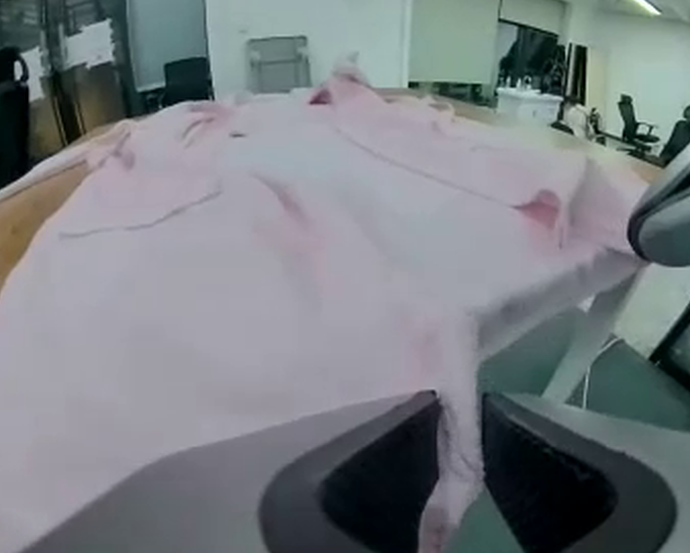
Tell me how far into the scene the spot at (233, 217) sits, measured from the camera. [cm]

22.7cm

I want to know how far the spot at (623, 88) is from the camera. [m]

3.567m

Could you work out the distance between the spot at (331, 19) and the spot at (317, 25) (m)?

0.186m

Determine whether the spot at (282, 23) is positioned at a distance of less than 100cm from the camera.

No

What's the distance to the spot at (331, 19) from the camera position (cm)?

298.7cm

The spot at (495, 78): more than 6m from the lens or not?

No

